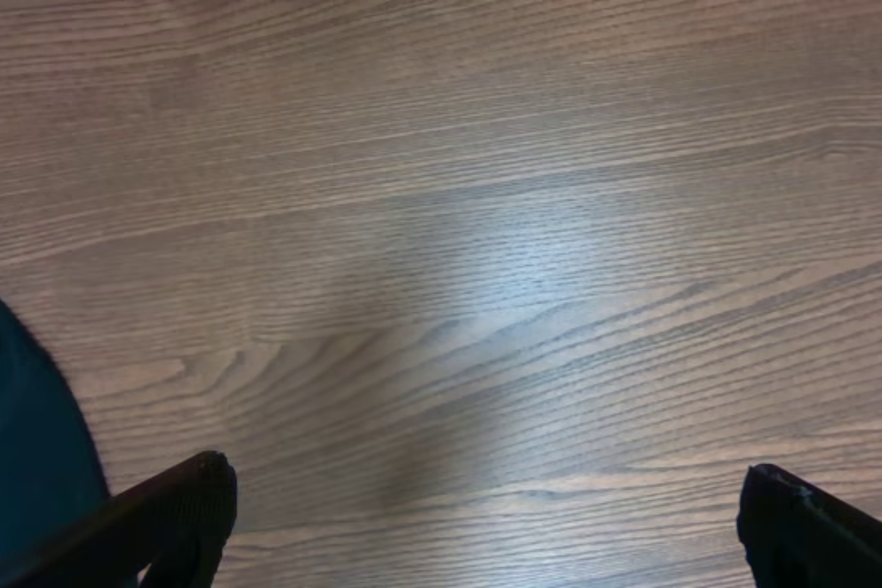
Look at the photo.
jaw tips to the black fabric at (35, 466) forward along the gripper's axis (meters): 0.187
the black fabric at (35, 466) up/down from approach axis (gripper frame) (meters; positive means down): 0.178
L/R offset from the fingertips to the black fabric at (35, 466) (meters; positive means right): -0.299
